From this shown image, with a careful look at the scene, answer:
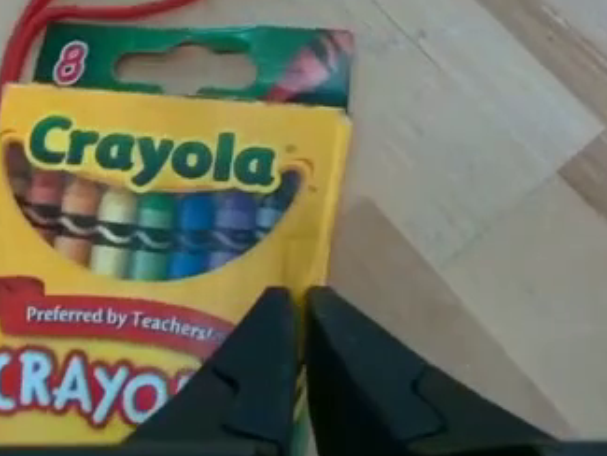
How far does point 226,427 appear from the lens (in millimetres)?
60

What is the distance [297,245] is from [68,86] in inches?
2.51

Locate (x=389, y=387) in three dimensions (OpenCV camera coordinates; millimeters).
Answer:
(10, 18, 71)

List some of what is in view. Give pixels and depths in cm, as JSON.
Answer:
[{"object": "yellow-and-green crayon box", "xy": [148, 242], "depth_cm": 11.6}]

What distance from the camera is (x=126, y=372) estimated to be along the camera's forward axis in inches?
4.45

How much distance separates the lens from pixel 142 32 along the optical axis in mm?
132

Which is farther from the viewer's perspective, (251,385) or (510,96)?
(510,96)

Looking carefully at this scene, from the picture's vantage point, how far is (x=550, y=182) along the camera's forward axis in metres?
0.125

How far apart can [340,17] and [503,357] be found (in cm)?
7.7

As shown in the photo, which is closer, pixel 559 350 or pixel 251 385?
pixel 251 385

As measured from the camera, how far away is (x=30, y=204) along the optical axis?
11.8 centimetres

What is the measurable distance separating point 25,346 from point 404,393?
3.15 inches

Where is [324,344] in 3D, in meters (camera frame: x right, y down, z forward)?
(0.003, 0.017, 0.088)

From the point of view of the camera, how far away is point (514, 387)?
120mm

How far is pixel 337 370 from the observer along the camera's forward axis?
83 mm

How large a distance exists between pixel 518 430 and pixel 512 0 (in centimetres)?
9.8

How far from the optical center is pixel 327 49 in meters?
0.129
